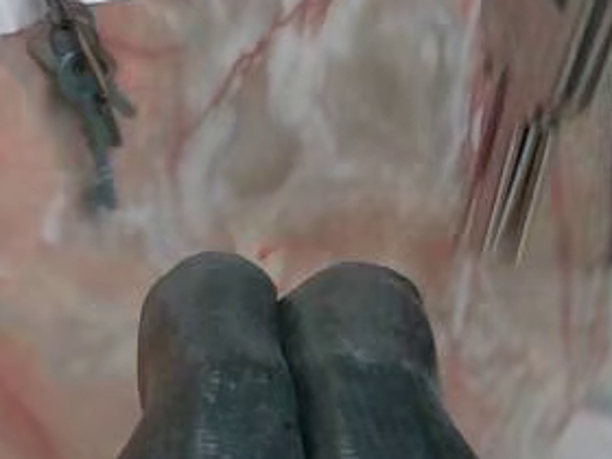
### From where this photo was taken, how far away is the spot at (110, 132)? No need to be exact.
about 0.37m

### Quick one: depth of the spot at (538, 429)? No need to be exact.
about 0.90m

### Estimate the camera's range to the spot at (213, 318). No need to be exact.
about 0.09m

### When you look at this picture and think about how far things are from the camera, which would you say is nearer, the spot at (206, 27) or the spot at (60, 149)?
the spot at (60, 149)

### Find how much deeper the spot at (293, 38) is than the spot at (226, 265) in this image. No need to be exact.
about 0.38m

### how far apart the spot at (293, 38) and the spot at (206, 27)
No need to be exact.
about 0.07m

